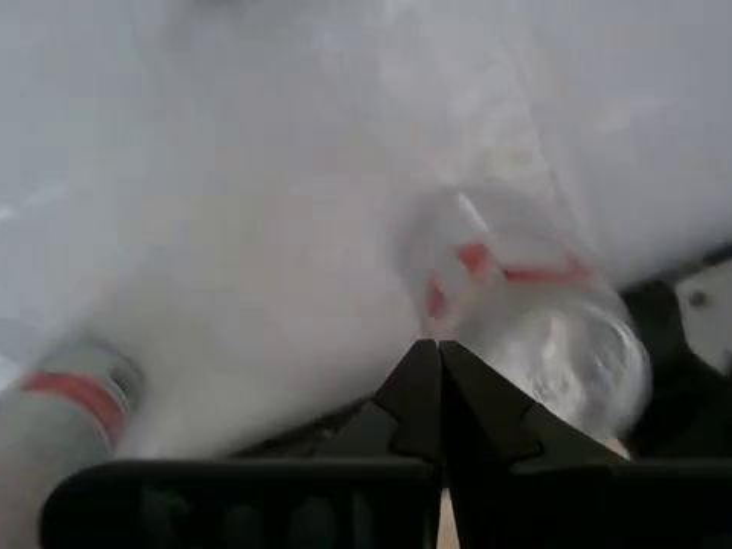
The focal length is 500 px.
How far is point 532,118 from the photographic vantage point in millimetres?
237

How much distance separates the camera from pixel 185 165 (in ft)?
0.774

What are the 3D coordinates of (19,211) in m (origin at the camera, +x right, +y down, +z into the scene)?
(-0.164, -0.030, 0.239)

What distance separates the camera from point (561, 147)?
0.242m

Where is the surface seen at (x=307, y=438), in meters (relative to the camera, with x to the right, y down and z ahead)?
(-0.033, 0.094, 0.282)

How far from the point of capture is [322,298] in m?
0.265

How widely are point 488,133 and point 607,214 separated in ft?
0.263

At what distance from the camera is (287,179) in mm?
241

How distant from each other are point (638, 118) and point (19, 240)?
309 mm

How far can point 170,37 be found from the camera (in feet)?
0.709

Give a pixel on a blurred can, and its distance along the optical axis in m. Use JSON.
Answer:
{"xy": [539, 327], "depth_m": 0.140}

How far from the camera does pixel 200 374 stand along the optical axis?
27.5 centimetres

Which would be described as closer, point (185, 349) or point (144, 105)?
point (144, 105)

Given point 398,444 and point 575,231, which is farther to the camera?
point 575,231

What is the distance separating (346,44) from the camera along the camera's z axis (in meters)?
0.221

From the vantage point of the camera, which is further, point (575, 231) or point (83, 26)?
point (575, 231)

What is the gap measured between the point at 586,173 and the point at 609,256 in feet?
0.166

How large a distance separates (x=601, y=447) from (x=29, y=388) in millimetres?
263
